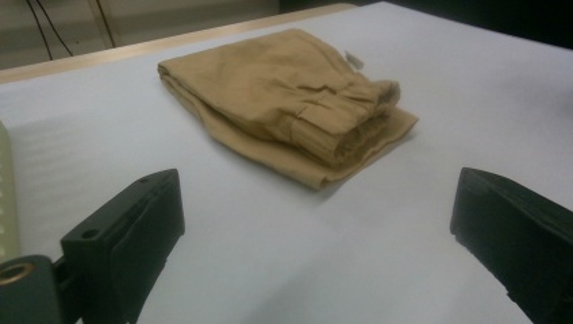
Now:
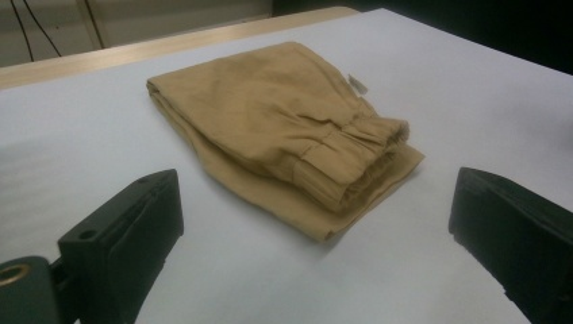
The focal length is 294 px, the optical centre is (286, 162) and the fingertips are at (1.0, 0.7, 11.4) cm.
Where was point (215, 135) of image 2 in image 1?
[219, 104]
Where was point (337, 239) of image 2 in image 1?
[333, 190]
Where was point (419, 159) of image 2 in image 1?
[413, 122]
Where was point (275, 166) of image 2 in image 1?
[274, 127]
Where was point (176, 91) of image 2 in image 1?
[184, 70]
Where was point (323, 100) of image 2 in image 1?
[321, 76]
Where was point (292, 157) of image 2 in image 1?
[289, 116]
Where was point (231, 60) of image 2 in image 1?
[236, 46]
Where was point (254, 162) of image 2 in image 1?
[255, 124]
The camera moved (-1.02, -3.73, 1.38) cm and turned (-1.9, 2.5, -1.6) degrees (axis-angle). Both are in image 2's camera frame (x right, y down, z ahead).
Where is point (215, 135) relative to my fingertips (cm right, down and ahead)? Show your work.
Match in image 1: (219, 104)
Lens distortion: small
Corrected for the turn = (219, 104) rotated by (1.9, -2.5, 1.6) degrees = (207, 91)
Shift in y = 91 - 135 = -44 px
Pixels from centre = 91 - 162 = -71 px
Depth = (focal length · move down - pixels from centre · move ahead) / shift = (294 · (-3.73) - (-71) · 1.38) / (-44) = (-1096.62 - (-97.98)) / (-44) = -998.64 / (-44) = 22.7 cm
Right of the camera = (x - centre x) · depth / focal length = (215 - 286) · 22.7 / 294 = -5.5 cm
Down from the camera = (y - centre y) · depth / focal length = (135 - 162) · 22.7 / 294 = -2.1 cm
Offset = (right, down, depth) - fingertips = (-5.5, -2.1, 22.7) - (1.0, 0.7, 11.4) = (-6.5, -2.8, 11.3) cm
Between the fingers? no
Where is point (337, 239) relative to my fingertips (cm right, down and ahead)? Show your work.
Match in image 1: (333, 190)
Lens distortion: small
Corrected for the turn = (333, 190) rotated by (1.9, -2.5, 1.6) degrees = (319, 181)
Shift in y = 181 - 239 = -58 px
Pixels from centre = 181 - 162 = 19 px
Depth = (focal length · move down - pixels from centre · move ahead) / shift = (294 · (-3.73) - 19 · 1.38) / (-58) = (-1096.62 - 26.22) / (-58) = -1122.84 / (-58) = 19.4 cm
Right of the camera = (x - centre x) · depth / focal length = (337 - 286) · 19.4 / 294 = 3.4 cm
Down from the camera = (y - centre y) · depth / focal length = (239 - 162) · 19.4 / 294 = 5.1 cm
Offset = (right, down, depth) - fingertips = (3.4, 5.1, 19.4) - (1.0, 0.7, 11.4) = (2.4, 4.4, 8.0) cm
Between the fingers? no
